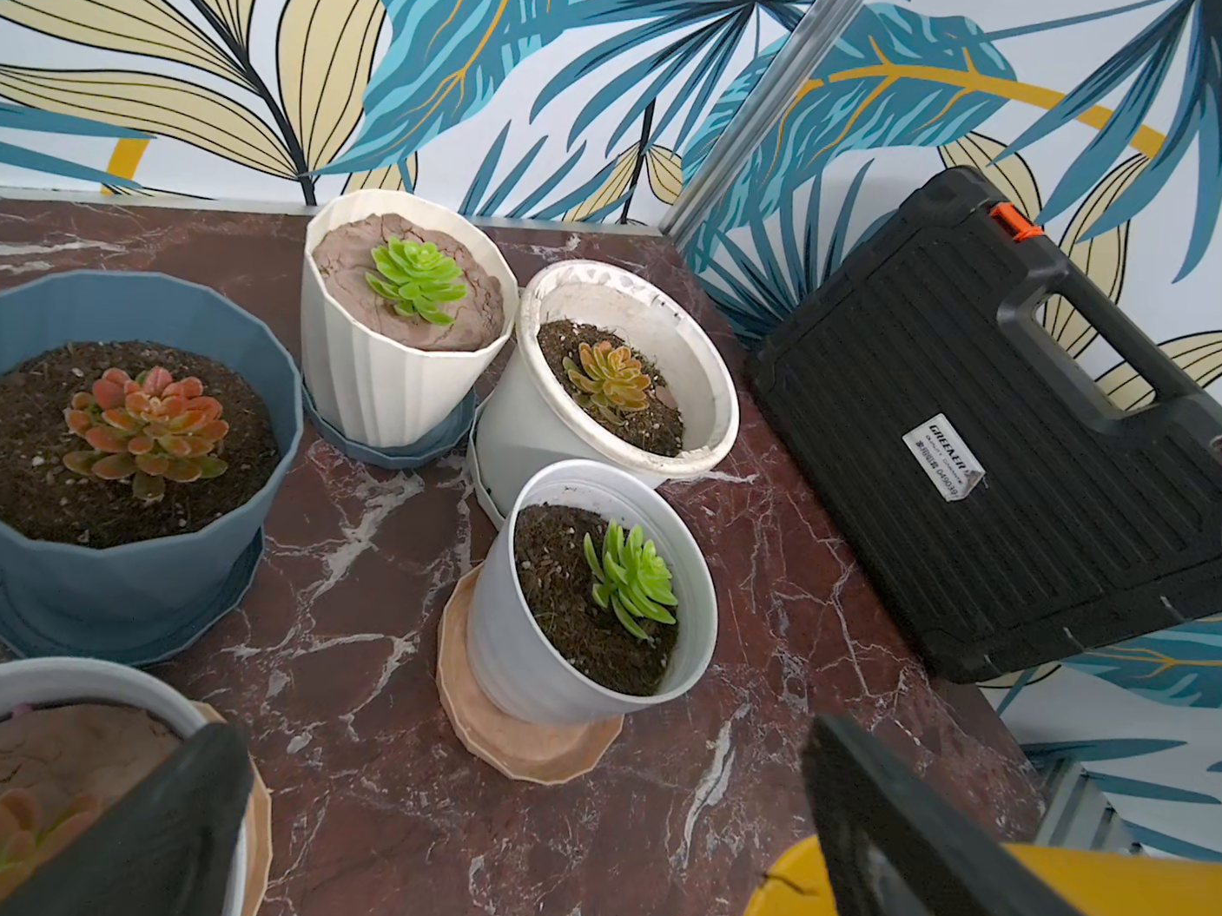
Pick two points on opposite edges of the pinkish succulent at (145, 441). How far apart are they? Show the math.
Real span: about 5.6 cm
Edge pixels: (144, 499), (147, 370)
Apparent span = sqrt((147 - 144)^2 + (499 - 370)^2) = 129 px
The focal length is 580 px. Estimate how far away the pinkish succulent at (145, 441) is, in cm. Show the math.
Distance from the camera = focal length * real span / apparent span = 580 * 5.6 / 129 = 25.2 cm
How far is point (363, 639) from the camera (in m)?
0.355
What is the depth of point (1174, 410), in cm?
41.7
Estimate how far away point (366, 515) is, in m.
0.399
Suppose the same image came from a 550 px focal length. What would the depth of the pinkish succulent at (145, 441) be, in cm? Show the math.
Distance from the camera = focal length * real span / apparent span = 550 * 5.6 / 129 = 23.9 cm
